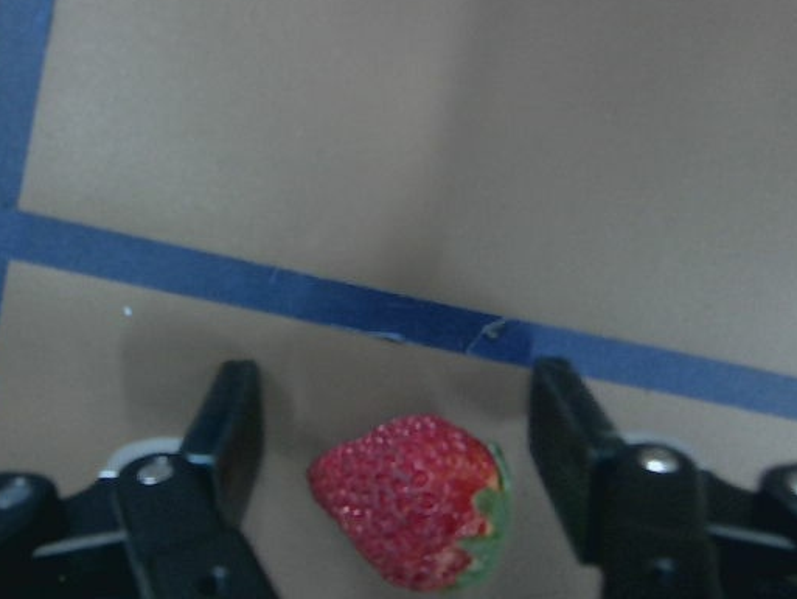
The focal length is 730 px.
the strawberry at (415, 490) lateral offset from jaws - Right by 0.1 inches
